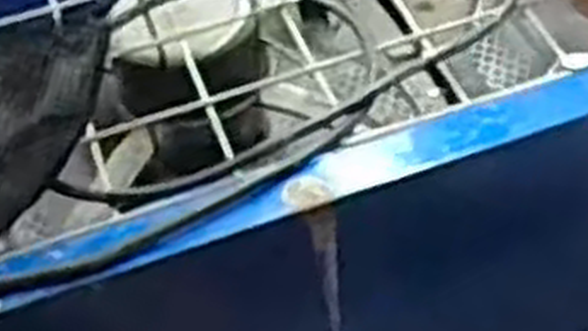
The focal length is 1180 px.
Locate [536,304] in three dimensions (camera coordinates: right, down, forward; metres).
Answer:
(0.215, 0.123, 1.043)

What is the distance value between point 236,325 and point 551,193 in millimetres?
388

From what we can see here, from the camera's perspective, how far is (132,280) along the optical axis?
27.18 inches

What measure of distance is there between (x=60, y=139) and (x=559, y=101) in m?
0.266

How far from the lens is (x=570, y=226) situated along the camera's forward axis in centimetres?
103.6

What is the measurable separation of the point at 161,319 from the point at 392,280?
35.1 centimetres

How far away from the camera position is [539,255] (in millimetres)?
1038

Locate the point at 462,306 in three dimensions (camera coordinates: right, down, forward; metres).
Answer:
(0.148, 0.123, 1.038)

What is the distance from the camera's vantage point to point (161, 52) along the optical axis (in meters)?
0.770

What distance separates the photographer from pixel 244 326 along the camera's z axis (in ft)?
2.492

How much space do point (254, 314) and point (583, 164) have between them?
39.6 centimetres

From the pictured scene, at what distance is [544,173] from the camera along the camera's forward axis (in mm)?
1028

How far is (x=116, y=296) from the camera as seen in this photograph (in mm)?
683

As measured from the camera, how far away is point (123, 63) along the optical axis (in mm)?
773

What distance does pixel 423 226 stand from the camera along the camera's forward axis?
102.2 cm

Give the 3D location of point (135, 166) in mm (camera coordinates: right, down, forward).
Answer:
(-104, 0, 792)

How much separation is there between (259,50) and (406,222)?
0.266 m
